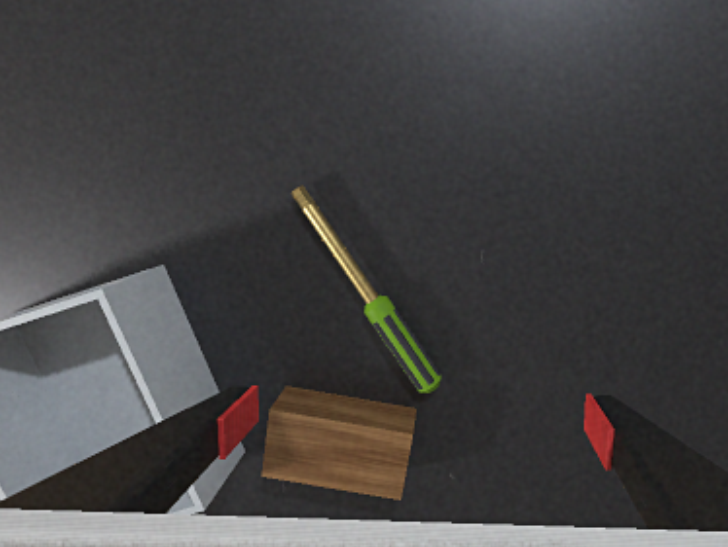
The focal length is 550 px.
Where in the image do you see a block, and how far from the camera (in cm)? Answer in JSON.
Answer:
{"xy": [339, 442], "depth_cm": 28.5}

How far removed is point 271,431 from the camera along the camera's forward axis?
0.29 m

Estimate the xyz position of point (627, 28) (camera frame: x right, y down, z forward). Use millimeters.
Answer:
(125, -116, 247)

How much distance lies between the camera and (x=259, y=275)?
303 mm

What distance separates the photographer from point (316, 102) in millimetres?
279

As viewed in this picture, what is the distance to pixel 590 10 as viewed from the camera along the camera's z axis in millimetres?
249

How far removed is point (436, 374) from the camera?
28.8cm

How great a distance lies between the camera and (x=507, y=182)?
0.27 m

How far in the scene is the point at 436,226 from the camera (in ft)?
0.93

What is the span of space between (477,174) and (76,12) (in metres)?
0.21

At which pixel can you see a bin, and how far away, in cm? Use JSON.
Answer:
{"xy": [76, 382], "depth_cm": 33.0}

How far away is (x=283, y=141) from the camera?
0.29 metres

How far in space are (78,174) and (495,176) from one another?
21.2 centimetres

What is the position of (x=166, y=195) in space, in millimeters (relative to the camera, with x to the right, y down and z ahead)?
(-99, -40, 301)

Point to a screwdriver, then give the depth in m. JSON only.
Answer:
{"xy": [376, 304], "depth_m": 0.282}
